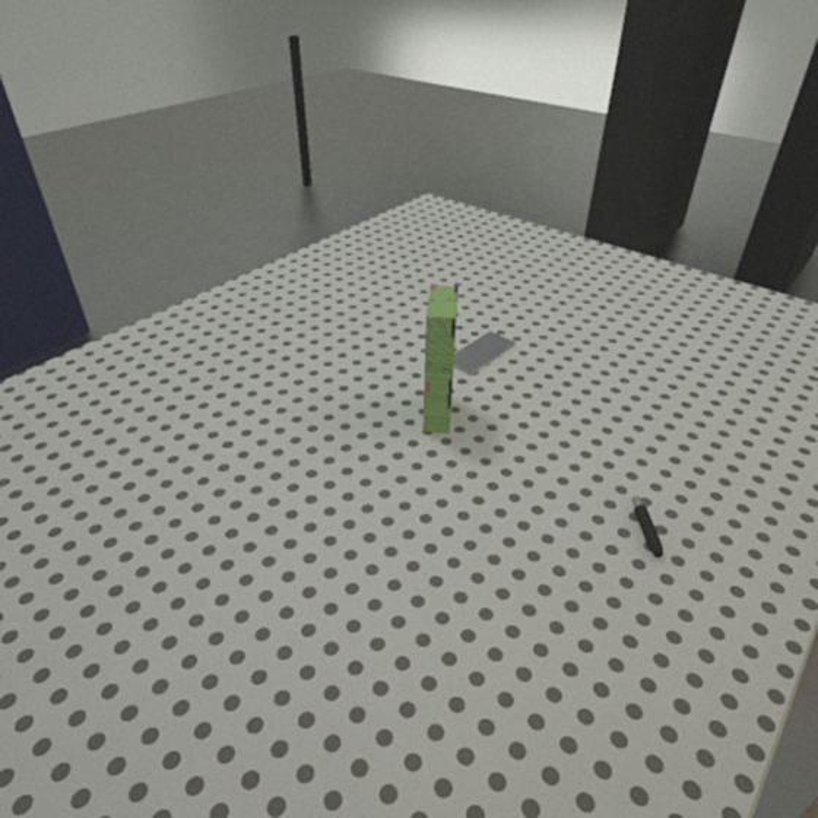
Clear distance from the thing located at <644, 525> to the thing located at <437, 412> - 14.3 cm
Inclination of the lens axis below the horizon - 38 degrees
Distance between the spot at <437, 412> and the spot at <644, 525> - 16.8 cm
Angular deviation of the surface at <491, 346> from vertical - 89 degrees
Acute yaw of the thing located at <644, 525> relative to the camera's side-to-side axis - 89 degrees
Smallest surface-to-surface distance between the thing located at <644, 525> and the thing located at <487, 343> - 18.2 cm
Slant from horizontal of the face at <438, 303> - 0 degrees
